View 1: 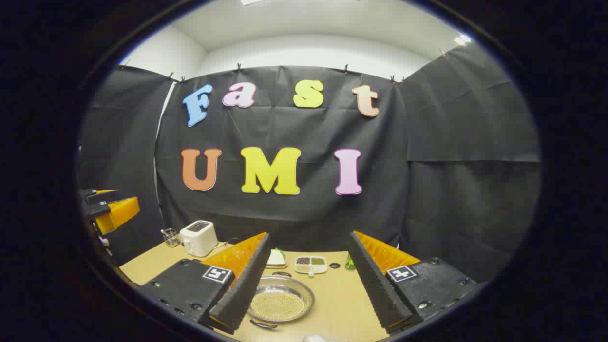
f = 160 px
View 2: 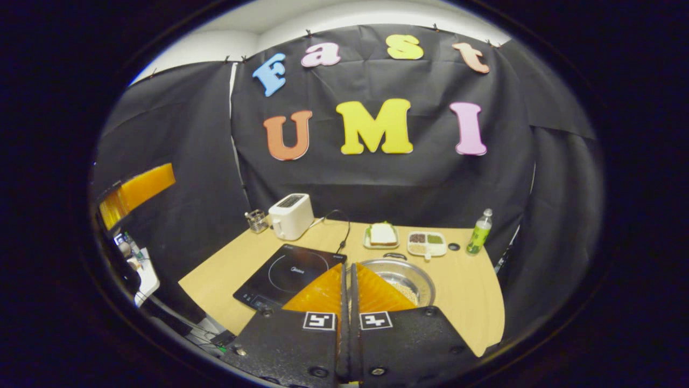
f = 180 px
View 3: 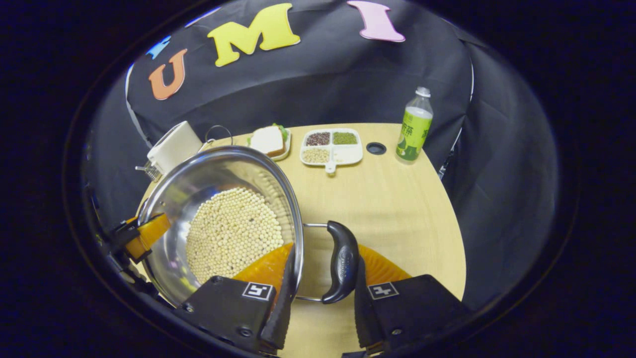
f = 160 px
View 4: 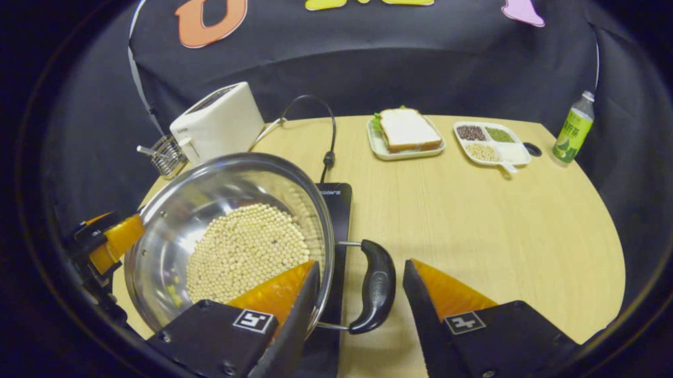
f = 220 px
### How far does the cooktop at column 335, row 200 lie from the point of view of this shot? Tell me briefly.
Roughly 28.2cm.

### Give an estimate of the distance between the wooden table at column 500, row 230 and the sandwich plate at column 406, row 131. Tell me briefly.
It's about 27.5cm.

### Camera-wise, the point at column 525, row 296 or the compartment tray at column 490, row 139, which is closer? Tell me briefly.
The nearer one is the point at column 525, row 296.

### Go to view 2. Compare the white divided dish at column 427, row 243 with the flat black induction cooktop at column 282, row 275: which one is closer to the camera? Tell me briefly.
Closer: the flat black induction cooktop

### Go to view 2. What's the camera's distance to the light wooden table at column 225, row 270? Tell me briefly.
It's roughly 51.0cm from the lens.

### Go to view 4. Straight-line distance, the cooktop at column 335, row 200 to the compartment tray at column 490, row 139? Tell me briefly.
About 37.4cm.

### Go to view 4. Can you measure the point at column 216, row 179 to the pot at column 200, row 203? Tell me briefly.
That's roughly 4.9cm.

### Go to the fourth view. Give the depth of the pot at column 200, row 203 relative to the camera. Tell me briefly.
Roughly 26.6cm.

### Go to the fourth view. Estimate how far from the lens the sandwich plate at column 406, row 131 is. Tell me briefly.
39.8cm.

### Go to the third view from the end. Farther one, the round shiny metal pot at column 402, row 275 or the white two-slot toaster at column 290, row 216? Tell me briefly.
The white two-slot toaster is the more distant one.

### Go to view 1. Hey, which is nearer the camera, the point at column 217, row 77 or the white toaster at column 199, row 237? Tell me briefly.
The white toaster at column 199, row 237, I think.

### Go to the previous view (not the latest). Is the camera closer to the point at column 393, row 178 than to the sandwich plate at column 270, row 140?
yes

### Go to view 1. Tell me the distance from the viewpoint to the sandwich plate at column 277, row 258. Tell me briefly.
Close to 66.6cm.

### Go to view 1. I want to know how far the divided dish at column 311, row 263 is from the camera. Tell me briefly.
Close to 66.2cm.

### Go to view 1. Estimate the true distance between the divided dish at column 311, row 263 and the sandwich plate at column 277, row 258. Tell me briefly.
It's about 17.2cm.

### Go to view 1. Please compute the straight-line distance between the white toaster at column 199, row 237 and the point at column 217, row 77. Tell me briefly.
My estimate is 124.2cm.

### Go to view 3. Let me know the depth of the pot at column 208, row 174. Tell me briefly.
Roughly 21.0cm.

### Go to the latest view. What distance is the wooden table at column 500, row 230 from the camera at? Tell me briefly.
Depth: 25.3cm.

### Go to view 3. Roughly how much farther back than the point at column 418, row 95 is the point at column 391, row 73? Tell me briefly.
The gap is 20.0cm.

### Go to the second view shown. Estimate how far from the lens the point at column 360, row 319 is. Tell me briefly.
Its depth is about 6.5cm.

